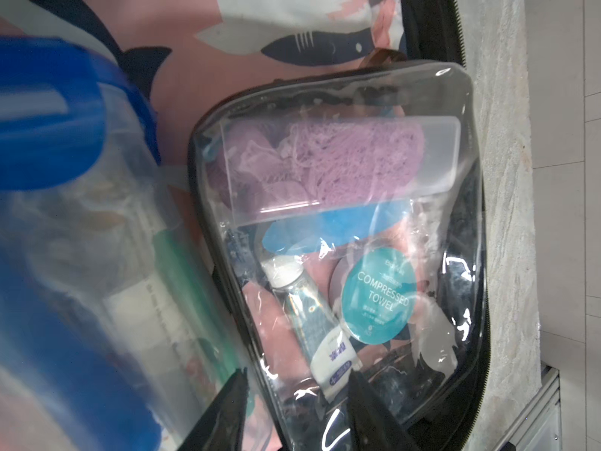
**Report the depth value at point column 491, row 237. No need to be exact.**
Roughly 40 cm from the viewpoint.

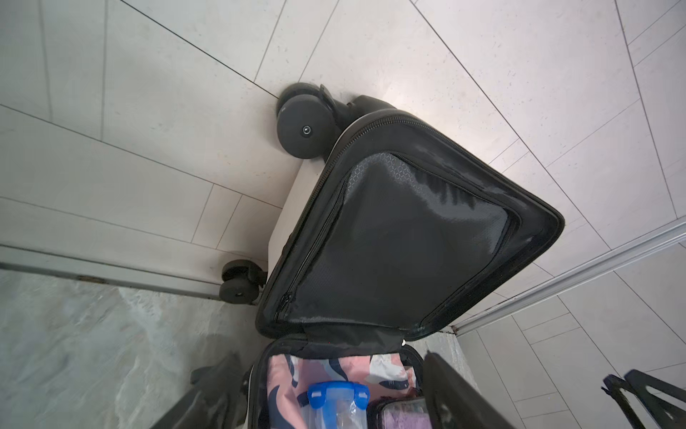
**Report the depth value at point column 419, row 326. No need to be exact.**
Roughly 51 cm from the viewpoint.

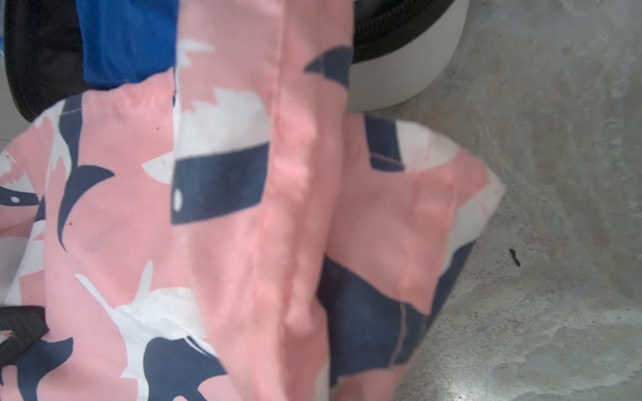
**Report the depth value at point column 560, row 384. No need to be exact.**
Roughly 16 cm from the viewpoint.

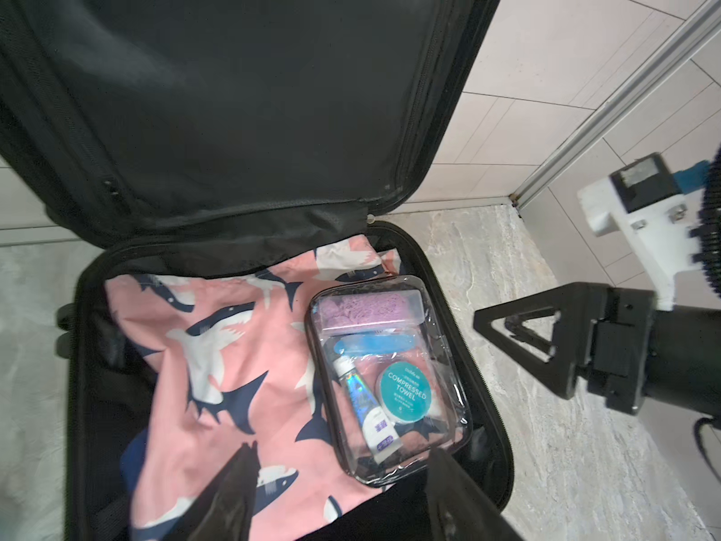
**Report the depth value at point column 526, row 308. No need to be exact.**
Roughly 21 cm from the viewpoint.

